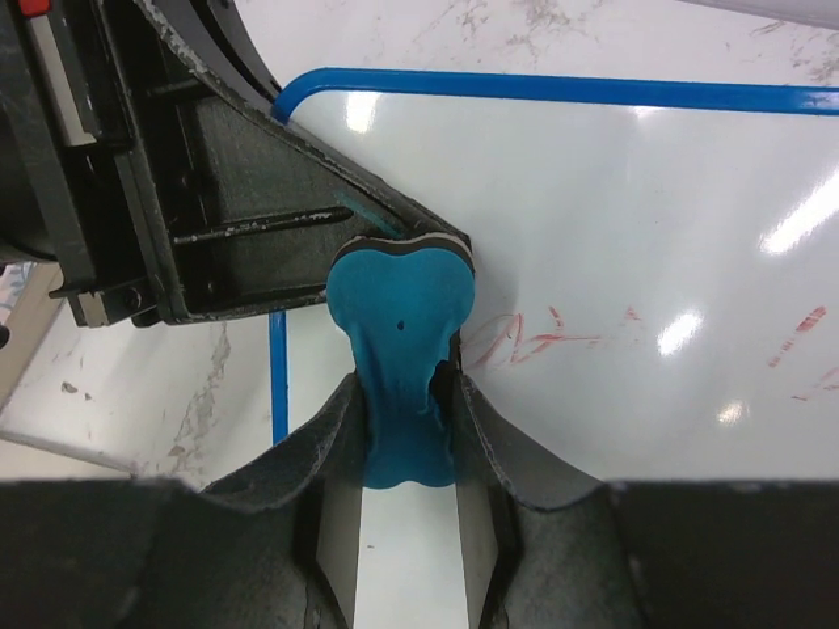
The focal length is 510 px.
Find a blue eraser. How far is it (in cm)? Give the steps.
Pixel: (400, 298)
Opposite edges: (399, 241), (405, 480)
Span in pixels = sqrt((405 - 399)^2 + (480 - 241)^2) = 239 px
Real span: about 6.3 cm
Distance from the camera = focal length * real span / span in pixels = 510 * 6.3 / 239 = 13.4 cm
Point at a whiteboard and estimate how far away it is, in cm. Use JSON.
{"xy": [650, 328], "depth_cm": 13.3}
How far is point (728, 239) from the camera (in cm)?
12.4
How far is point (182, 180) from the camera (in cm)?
14.1
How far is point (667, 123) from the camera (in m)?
0.122
